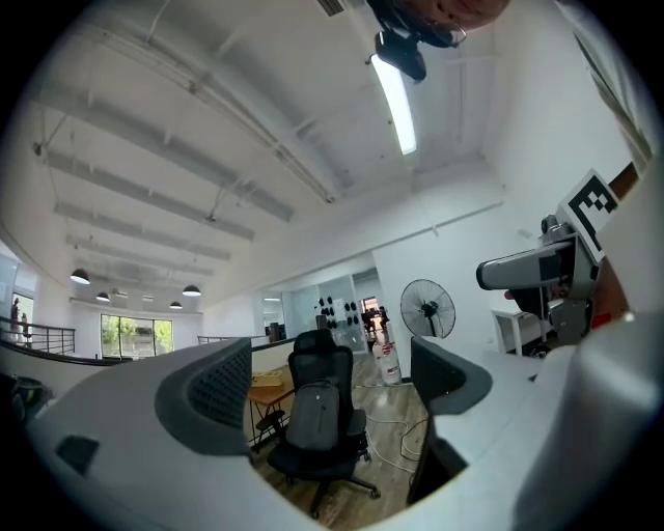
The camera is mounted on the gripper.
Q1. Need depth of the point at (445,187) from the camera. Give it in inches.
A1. about 81.1in

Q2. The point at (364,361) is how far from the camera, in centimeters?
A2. about 340.5cm

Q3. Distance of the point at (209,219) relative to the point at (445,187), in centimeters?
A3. about 375.7cm

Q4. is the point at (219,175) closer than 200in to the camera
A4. yes

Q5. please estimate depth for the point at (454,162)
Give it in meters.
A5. about 2.004m

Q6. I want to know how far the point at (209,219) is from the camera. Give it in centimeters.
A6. about 199.7cm

